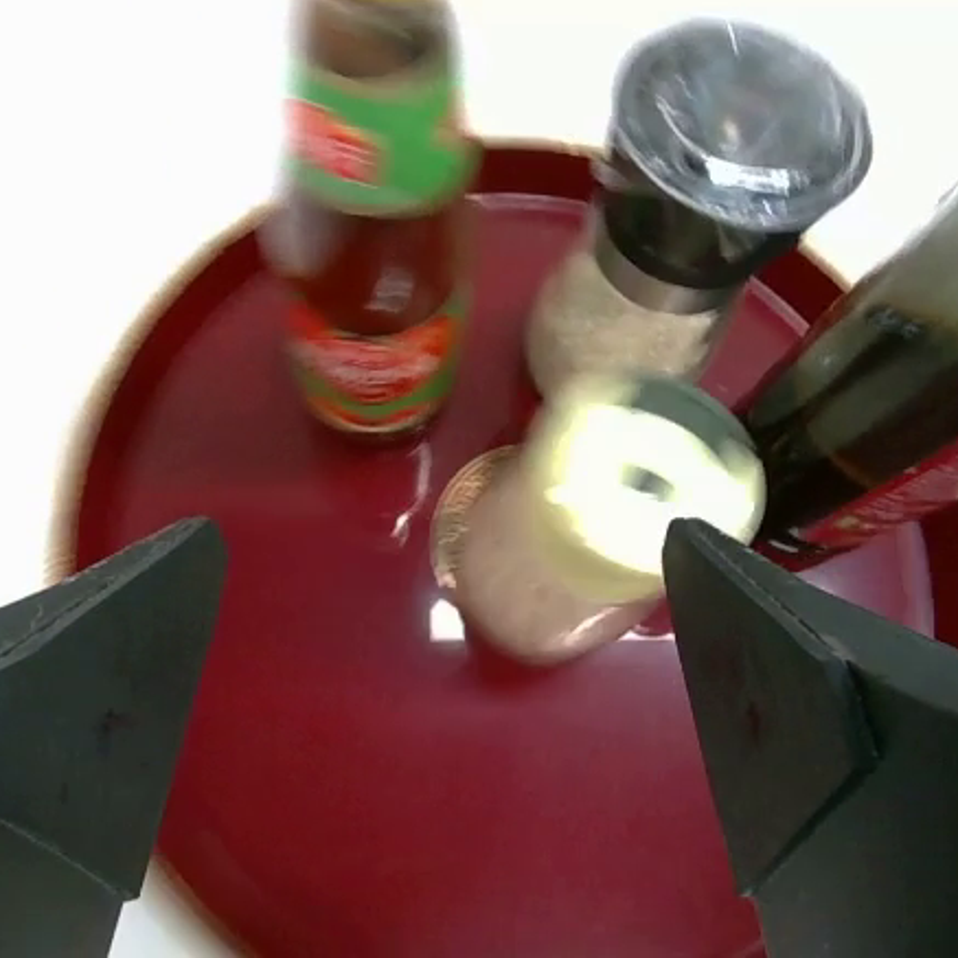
Q1. What is the remaining forward travel for the fingers to reach the grey-lidded jar seen at (737, 134) (cm)? Roughly is fine.
A1. The forward offset of the grey-lidded jar seen at (737, 134) from the gripper's fingertips along the tool axis is 9 centimetres.

Q2. How far apart sideways are the gripper tips and the grey-lidded jar seen at (737, 134), and in what direction (cm)? Roughly is fine.
A2. Measured sideways from the fingers, the position of the grey-lidded jar seen at (737, 134) is 7 centimetres right.

Q3. Tell me how much farther the gripper must advance to line up with the yellow-capped sauce bottle seen at (367, 235). (in cm) Roughly is fine.
A3. The yellow-capped sauce bottle seen at (367, 235) lies ahead of the gripper tips, along the gripper axis, by 7 centimetres.

